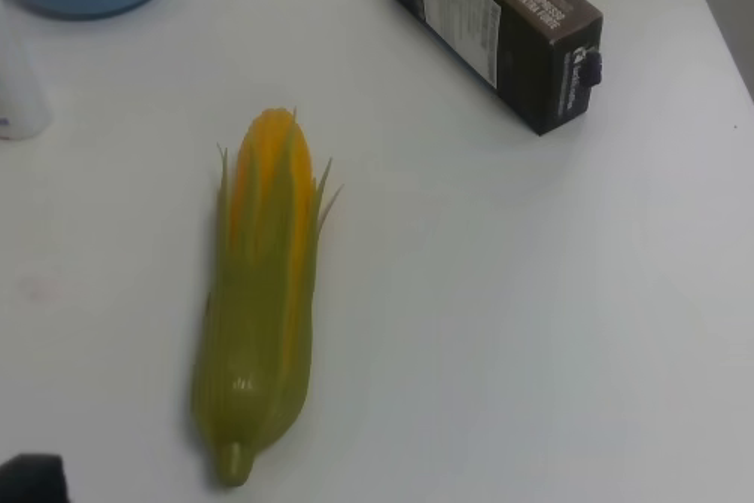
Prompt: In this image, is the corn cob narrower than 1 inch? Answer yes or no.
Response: No.

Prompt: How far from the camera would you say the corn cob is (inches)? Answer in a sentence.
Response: The depth is 15.0 inches.

